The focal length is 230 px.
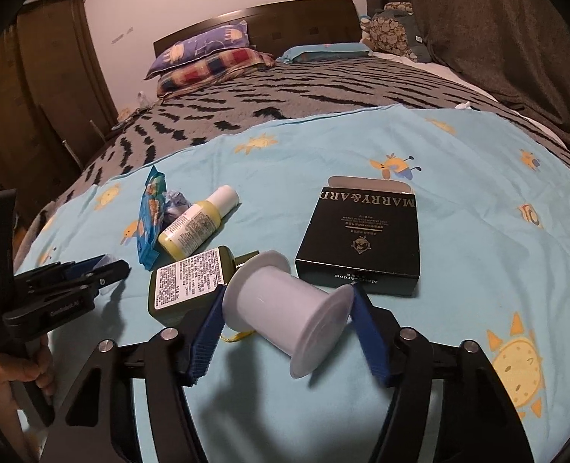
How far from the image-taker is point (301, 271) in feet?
0.448

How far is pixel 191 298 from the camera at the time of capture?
0.127m

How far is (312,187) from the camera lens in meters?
0.208

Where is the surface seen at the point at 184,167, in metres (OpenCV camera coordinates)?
(-0.147, -0.095, 0.311)

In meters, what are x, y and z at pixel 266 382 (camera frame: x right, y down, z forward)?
(-0.010, 0.080, 0.104)

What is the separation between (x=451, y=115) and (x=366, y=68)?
66.4 cm

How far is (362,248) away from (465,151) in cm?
22.6

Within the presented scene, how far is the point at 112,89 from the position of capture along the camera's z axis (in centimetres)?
125.1

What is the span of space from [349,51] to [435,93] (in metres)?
0.929

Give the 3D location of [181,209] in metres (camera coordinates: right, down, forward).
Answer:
(-0.096, -0.021, 0.201)

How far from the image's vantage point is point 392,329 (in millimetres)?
77

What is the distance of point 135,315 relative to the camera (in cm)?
15.2

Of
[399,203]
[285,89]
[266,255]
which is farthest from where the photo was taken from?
[285,89]

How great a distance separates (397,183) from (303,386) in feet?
0.495

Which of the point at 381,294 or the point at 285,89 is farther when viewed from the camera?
the point at 285,89

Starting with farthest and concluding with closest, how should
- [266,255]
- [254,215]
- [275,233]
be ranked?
[254,215] → [275,233] → [266,255]

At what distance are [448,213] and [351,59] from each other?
4.418 ft

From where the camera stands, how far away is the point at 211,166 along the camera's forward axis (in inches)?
11.13

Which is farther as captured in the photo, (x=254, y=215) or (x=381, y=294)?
(x=254, y=215)

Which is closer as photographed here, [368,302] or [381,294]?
[368,302]

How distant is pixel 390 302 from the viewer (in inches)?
4.66

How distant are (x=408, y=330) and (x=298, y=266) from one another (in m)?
0.075

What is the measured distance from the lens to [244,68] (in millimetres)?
1022
